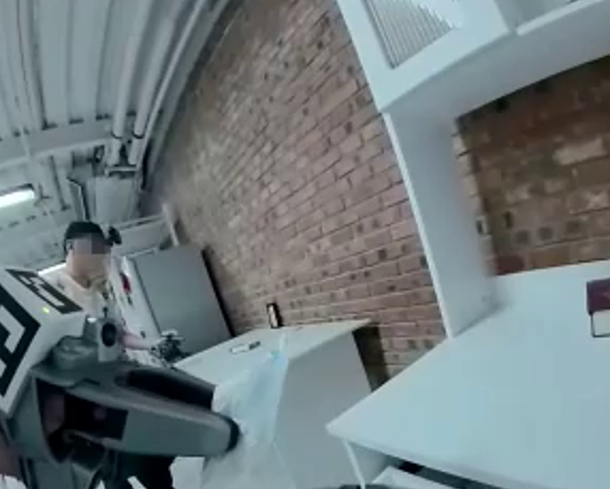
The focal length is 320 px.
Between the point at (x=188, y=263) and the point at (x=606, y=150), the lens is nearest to the point at (x=606, y=150).
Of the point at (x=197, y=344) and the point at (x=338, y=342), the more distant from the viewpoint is the point at (x=197, y=344).
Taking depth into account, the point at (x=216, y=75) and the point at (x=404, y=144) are 1686 mm apart.
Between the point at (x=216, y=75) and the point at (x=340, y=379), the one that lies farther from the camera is the point at (x=216, y=75).
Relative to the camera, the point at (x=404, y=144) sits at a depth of 680 mm.
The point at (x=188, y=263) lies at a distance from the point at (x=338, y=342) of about 1704 mm.
